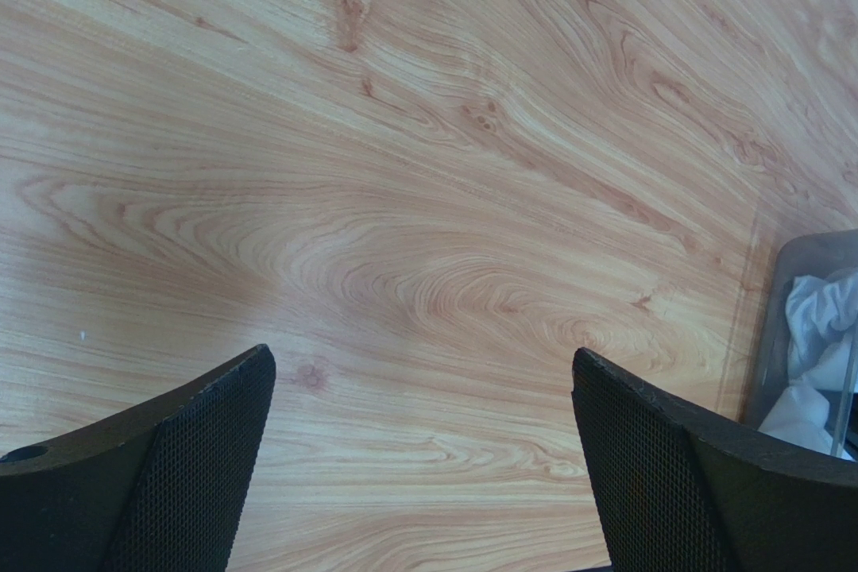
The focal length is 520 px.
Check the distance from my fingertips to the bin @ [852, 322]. 17.5 inches, roughly.
